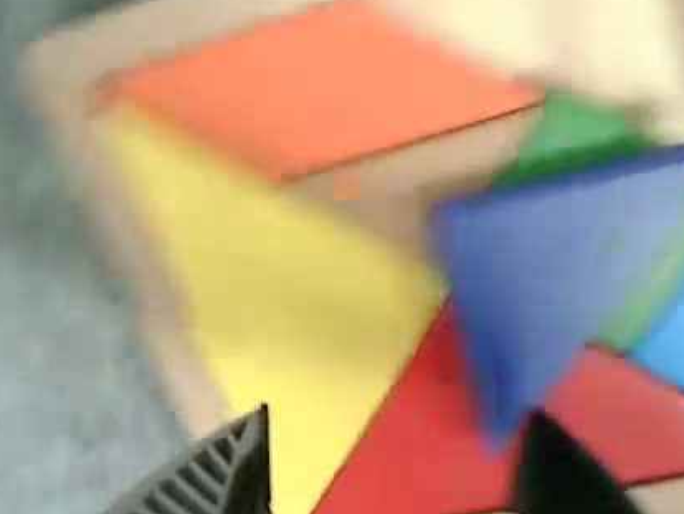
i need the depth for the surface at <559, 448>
I'd say 0.111 metres.
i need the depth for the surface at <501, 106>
I'd say 0.118 metres.
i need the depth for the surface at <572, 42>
I'd say 0.111 metres.
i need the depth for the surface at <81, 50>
I'd say 0.112 metres.
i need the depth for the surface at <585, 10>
I'd say 0.109 metres.
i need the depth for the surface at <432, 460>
I'd say 0.146 metres.
